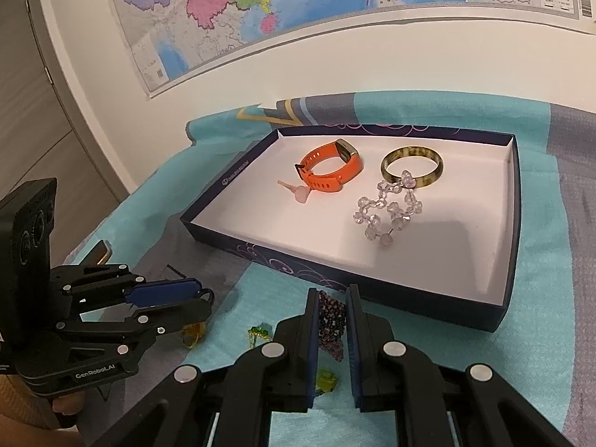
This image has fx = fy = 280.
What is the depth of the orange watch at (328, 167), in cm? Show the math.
Actual size: about 6.1 cm
Opposite edges: (307, 185), (353, 147)
Size in pixels = sqrt((353 - 307)^2 + (185 - 147)^2) = 60 px
Distance = focal length * actual size / size in pixels = 280 * 6.1 / 60 = 28.5 cm
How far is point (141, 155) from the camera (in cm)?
92.7
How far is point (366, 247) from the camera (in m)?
0.21
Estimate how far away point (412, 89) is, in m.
0.32
